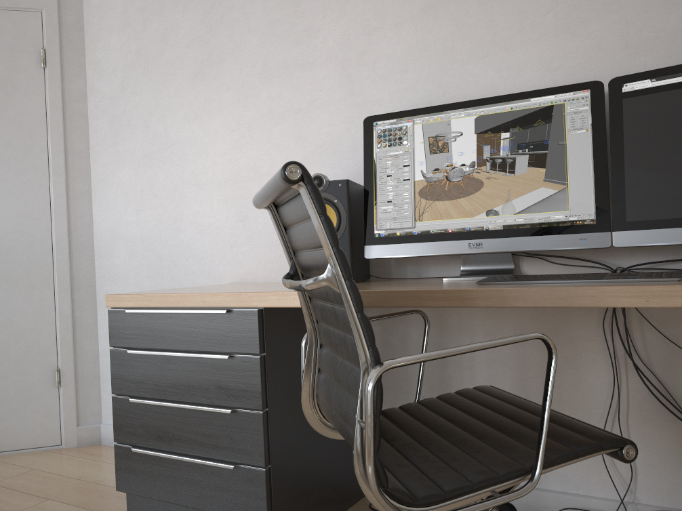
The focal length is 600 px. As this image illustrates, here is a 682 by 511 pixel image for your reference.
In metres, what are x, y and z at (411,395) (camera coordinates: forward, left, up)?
(2.05, -0.24, -0.48)

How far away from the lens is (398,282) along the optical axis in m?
1.77

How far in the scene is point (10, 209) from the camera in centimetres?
280

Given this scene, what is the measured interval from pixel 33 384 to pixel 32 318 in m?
0.31

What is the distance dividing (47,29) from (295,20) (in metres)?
1.36

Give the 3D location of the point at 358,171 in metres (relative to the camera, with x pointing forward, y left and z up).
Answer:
(2.14, -0.06, 0.30)

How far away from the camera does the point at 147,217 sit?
2695 mm

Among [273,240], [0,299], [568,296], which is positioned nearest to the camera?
[568,296]

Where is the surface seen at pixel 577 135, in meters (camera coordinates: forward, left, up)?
(1.65, -0.65, 0.33)

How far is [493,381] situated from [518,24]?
1114mm

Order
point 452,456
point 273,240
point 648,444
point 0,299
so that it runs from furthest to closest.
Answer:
point 0,299 > point 273,240 > point 648,444 > point 452,456

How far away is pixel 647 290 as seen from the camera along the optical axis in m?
1.15

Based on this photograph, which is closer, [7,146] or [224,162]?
[224,162]

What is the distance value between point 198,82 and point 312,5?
0.61 m

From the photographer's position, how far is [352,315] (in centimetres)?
99

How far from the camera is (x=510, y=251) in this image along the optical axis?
1.71 meters

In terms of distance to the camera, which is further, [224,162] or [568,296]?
[224,162]

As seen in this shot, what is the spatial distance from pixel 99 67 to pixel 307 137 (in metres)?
1.25

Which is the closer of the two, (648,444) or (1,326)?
(648,444)

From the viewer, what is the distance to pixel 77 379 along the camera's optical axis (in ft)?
9.37

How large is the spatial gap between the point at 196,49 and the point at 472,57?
1.21 m

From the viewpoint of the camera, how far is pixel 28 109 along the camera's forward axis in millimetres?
2821

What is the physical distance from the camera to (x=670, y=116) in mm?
1537
